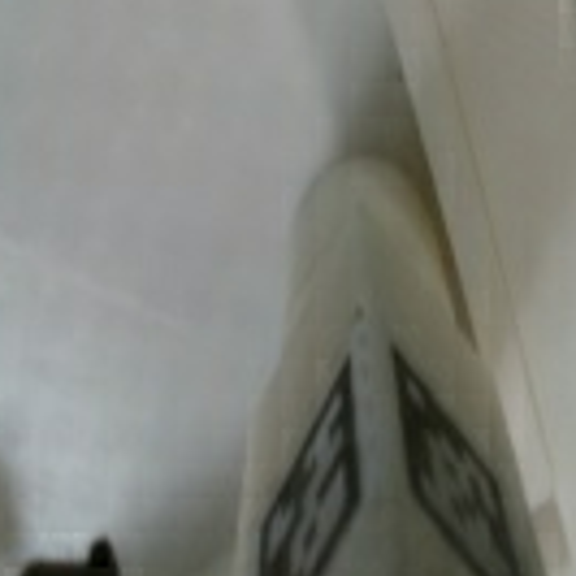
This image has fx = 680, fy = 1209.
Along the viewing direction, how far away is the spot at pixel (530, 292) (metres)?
0.114
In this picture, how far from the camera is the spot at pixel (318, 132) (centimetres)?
13.6
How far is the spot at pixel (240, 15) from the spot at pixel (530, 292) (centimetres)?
6.1
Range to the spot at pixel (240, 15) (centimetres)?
13.2
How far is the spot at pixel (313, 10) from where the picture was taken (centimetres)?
13.1
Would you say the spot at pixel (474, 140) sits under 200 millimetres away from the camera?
Yes
